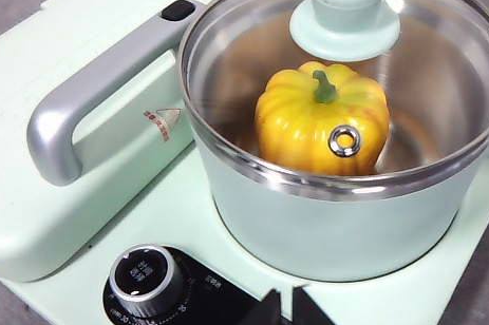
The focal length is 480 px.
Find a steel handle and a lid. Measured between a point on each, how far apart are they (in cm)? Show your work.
Steel handle: at (70, 118), depth ≈ 24.4 cm
Lid: at (348, 76), depth ≈ 28.0 cm
Offset across the image ≈ 15.0 cm
Depth offset = 28.0 - 24.4 = 3.6 cm
Distance = sqrt(offset across the image^2 + depth offset^2) = sqrt(15.0^2 + 3.6^2) = 15.4 cm
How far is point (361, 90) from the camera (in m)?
0.27
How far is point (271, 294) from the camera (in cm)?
11.7
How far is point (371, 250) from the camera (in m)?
0.23
